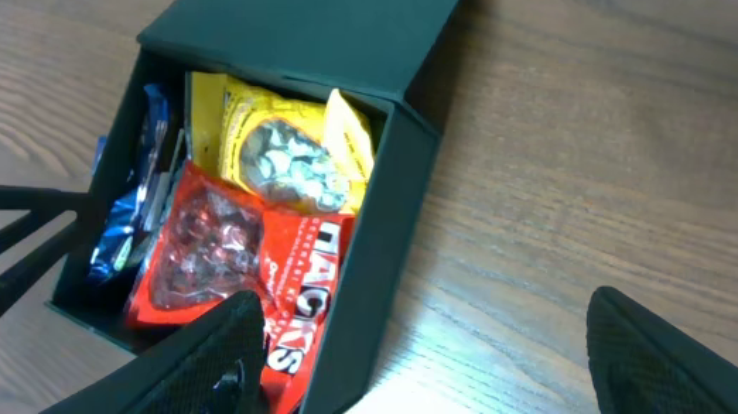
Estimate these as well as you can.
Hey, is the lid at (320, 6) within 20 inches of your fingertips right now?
Yes

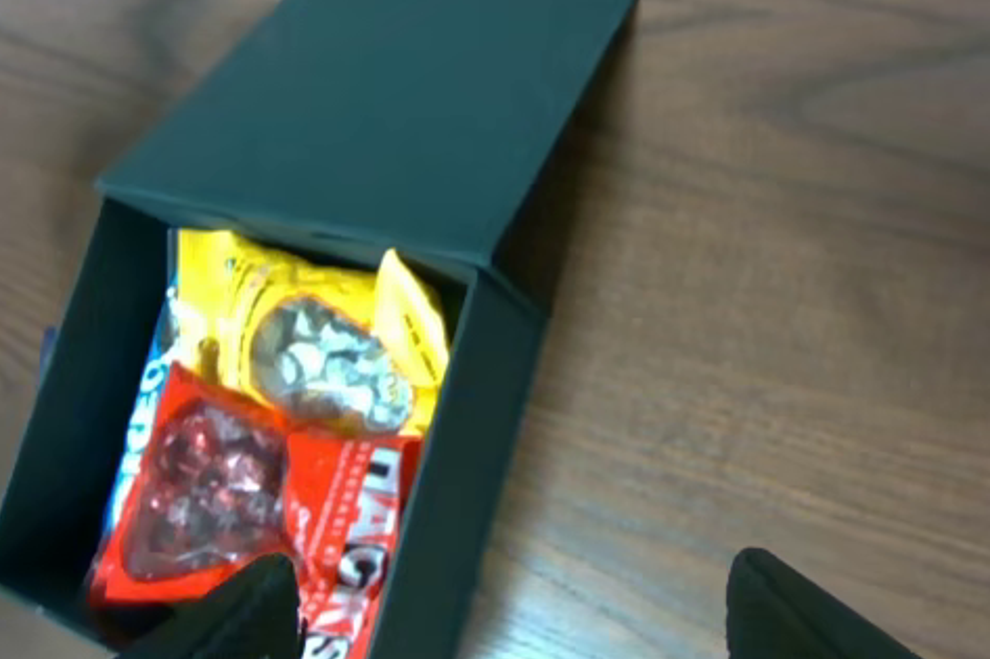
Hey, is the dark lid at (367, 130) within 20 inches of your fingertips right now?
Yes

